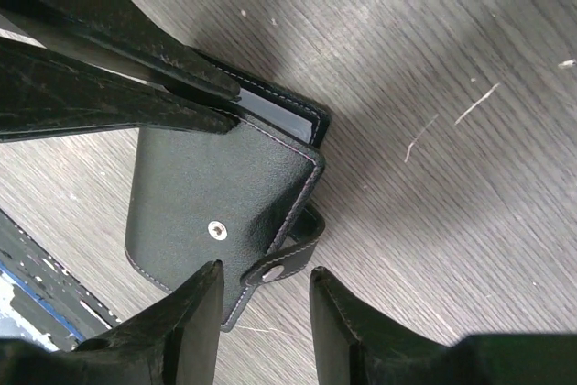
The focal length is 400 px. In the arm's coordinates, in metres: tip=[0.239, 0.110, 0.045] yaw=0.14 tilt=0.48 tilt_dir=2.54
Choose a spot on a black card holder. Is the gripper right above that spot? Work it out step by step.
Black card holder: at (222, 185)
Going straight down, the gripper lands at: (267, 269)
Gap right in the image ~ -0.024 m
Gap up in the image ~ 0.026 m
Image right, in the arm's axes = (cos(yaw), sin(yaw)) = (cos(0.14), sin(0.14)) = (0.990, 0.140)
Image up, in the arm's axes = (-sin(yaw), cos(yaw)) = (-0.140, 0.990)
Move = gap right * image right + gap up * image up = -0.024 * (0.990, 0.140) + 0.026 * (-0.140, 0.990) = (-0.027, 0.022) m
New position = tip + move = (0.239, 0.110) + (-0.027, 0.022) = (0.212, 0.132) m
Distance to move = sqrt((-0.027)**2 + 0.022**2) = 0.035 m
Lined up (within 0.02 m)? 0.035 >= 0.02, so no
